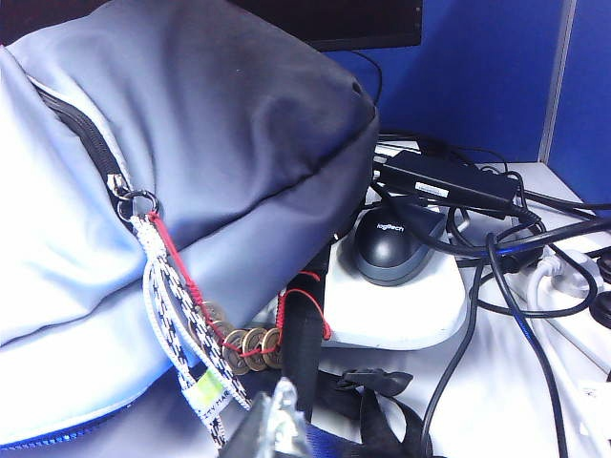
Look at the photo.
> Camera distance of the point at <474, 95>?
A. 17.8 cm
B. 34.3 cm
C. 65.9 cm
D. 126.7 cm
C
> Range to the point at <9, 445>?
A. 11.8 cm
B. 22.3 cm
B
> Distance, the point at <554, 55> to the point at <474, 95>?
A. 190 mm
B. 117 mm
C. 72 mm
B
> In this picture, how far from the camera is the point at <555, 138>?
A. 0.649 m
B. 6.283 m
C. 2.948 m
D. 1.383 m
A
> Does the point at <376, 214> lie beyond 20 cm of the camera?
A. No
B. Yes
B
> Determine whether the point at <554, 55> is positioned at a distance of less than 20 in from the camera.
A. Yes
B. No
B
